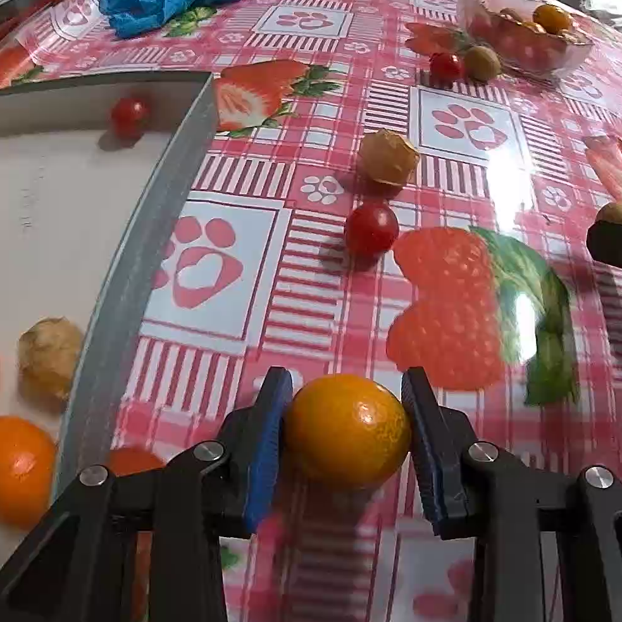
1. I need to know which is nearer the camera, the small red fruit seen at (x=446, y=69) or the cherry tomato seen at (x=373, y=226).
the cherry tomato
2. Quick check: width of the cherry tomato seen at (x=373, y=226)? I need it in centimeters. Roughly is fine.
roughly 2 cm
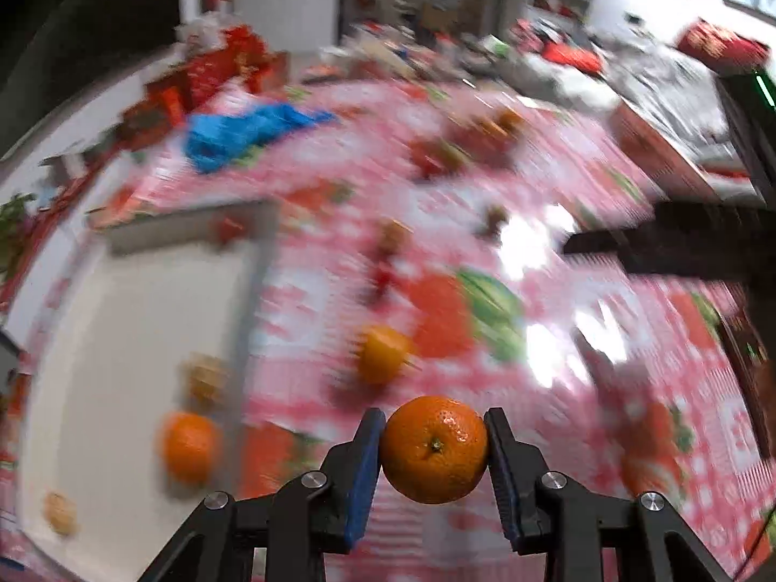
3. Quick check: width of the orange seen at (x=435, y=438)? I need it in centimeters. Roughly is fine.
roughly 3 cm
